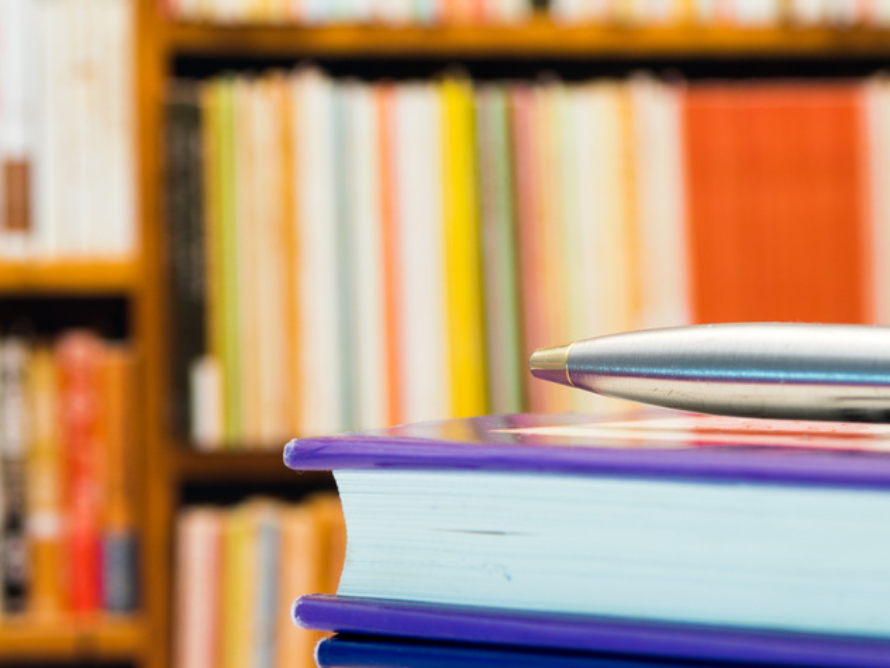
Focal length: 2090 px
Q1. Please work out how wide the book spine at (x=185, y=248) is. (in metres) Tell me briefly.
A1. Somewhere near 0.02 m.

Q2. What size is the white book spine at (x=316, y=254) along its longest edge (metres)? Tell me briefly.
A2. Best guess, 0.21 m.

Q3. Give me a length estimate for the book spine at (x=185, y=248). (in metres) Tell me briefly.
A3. I'd put the book spine at (x=185, y=248) at 0.21 m.

